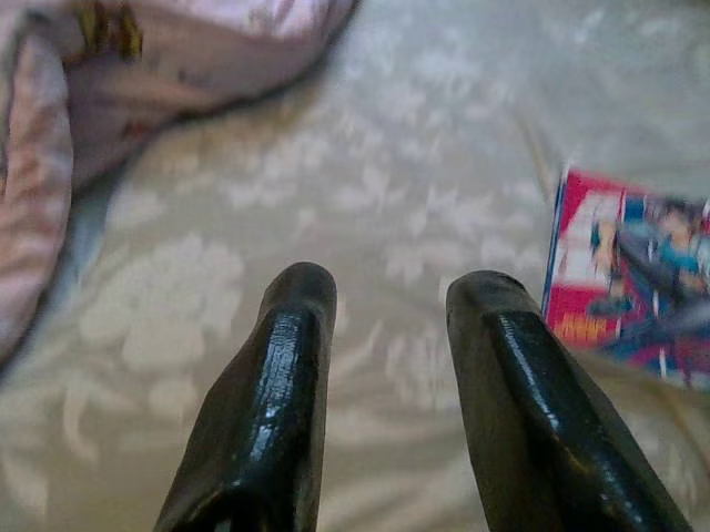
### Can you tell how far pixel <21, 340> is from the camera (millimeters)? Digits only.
260

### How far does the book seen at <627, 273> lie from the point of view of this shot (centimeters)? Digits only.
28.9

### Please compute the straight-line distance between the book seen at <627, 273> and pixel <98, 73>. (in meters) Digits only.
0.422

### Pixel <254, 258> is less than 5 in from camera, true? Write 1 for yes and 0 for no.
0

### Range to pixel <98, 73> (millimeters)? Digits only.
357

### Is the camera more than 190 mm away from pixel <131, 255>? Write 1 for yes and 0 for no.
1

